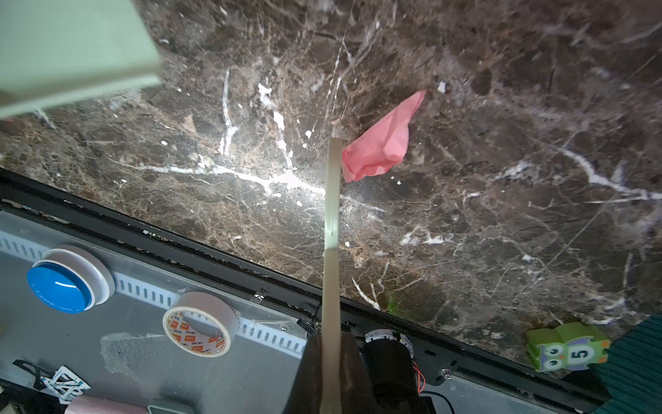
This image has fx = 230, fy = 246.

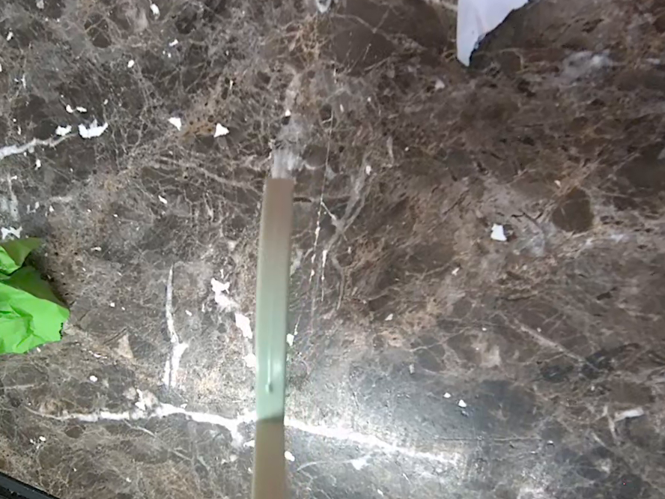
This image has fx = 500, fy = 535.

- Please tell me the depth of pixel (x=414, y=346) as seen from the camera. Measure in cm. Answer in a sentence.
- The depth is 26.1 cm.
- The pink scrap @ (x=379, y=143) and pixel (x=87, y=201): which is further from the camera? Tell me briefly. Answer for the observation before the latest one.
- Probably pixel (x=87, y=201).
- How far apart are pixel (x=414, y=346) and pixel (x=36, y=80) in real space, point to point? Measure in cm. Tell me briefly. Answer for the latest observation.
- Estimated: 27.0 cm.
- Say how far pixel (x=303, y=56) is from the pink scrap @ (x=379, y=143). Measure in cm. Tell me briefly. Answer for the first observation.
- Approximately 9.0 cm.
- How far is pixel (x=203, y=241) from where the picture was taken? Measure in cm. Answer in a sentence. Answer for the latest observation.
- It's roughly 28.8 cm from the lens.
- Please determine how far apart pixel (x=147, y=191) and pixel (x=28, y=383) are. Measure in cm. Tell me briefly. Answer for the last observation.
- Somewhere around 16.6 cm.
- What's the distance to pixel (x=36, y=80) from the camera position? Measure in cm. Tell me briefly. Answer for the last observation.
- About 31.0 cm.
